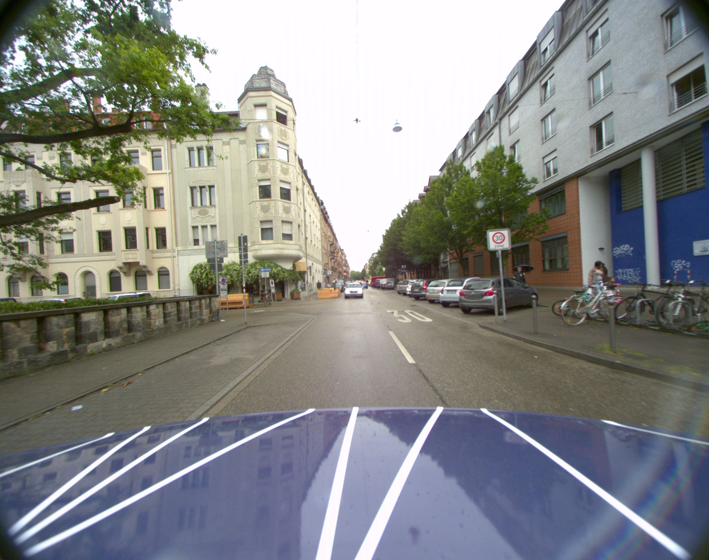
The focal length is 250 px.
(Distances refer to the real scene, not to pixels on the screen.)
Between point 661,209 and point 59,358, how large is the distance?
22.2m

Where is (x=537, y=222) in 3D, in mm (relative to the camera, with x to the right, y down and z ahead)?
(11435, -3551, 15487)

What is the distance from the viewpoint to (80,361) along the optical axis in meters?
5.40

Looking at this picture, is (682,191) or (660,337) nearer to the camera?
(660,337)

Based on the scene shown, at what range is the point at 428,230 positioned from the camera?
24554 mm

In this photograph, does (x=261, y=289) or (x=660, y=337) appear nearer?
(x=660, y=337)

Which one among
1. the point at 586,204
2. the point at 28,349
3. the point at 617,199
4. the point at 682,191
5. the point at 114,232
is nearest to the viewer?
the point at 28,349

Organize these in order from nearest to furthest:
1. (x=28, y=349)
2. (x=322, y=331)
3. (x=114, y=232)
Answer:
(x=28, y=349)
(x=322, y=331)
(x=114, y=232)

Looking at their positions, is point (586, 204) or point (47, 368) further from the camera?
point (586, 204)

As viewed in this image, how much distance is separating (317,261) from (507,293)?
32.2 m

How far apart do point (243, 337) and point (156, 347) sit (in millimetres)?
2206

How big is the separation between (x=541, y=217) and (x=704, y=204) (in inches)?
338

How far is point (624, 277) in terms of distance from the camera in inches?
552

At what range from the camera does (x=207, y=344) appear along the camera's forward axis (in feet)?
23.2

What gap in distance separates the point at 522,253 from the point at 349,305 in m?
15.6

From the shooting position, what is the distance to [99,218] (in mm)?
22867

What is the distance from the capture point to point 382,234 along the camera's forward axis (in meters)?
44.1

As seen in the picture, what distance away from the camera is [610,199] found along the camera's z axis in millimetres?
14762

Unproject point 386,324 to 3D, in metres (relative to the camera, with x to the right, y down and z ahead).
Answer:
(1.16, 1.62, 8.98)

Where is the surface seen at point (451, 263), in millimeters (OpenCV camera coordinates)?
(14487, -2457, 37125)

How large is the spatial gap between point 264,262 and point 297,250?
3.08 m

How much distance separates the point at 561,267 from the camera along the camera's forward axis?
1708 cm

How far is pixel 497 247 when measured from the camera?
25.9 ft
